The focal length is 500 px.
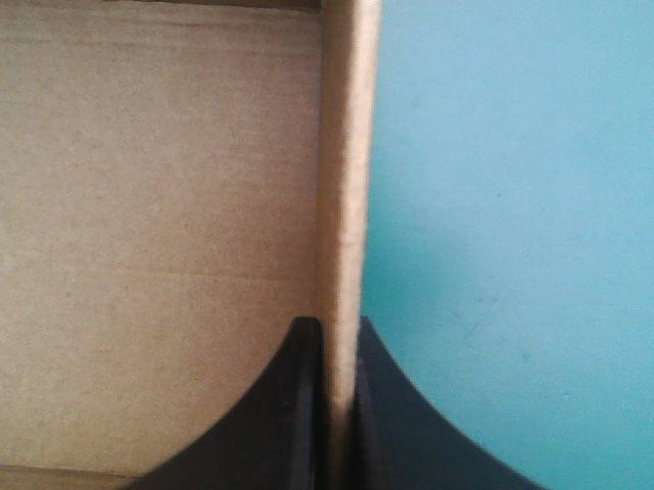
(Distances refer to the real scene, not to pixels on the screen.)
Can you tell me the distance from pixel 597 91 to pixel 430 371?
11.8 centimetres

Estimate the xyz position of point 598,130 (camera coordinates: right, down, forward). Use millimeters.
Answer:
(97, -33, 181)

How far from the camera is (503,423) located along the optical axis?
194 mm

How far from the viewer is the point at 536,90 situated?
181mm

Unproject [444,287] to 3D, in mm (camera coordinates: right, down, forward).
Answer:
(44, 25, 190)

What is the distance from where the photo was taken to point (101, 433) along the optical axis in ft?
0.628

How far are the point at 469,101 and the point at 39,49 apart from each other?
14.7 cm

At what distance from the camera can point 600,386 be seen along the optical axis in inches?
7.50

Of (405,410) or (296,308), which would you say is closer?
(405,410)

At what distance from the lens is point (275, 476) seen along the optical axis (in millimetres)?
61

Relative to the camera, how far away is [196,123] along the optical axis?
6.58 inches

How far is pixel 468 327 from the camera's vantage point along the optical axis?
7.50 inches

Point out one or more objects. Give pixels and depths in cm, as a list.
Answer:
- brown box (153, 204): 17.4 cm

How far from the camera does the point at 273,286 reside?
0.584 ft

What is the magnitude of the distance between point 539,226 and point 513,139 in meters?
0.033

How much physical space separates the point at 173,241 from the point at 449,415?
122 mm

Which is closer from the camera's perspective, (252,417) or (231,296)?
(252,417)
